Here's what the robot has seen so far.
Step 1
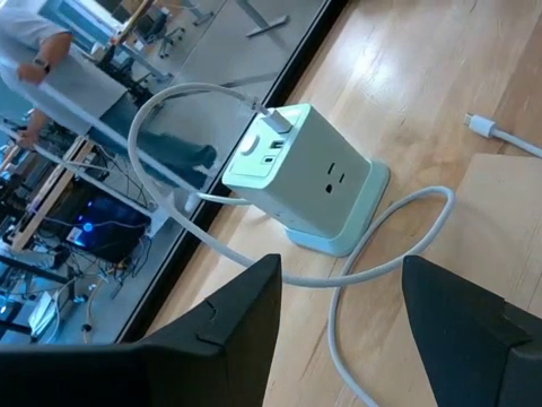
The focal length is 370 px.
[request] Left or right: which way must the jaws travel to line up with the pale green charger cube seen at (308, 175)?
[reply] left
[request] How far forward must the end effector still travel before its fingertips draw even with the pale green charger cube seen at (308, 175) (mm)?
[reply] 134 millimetres
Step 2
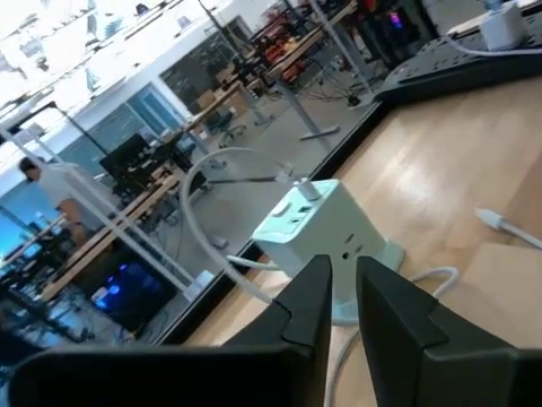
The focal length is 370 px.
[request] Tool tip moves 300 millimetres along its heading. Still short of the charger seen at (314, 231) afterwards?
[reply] no
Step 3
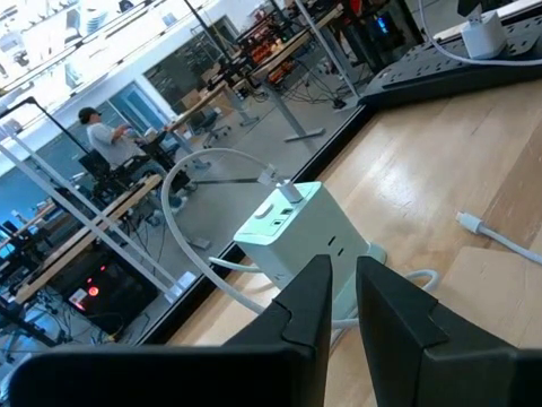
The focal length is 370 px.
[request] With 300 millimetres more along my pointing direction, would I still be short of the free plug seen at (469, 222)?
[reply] no
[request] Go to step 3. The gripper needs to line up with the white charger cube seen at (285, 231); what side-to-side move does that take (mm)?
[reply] left: 28 millimetres
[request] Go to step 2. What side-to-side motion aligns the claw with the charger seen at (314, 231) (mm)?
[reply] left: 8 millimetres
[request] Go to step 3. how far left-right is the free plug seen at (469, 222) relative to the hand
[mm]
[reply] right: 104 millimetres
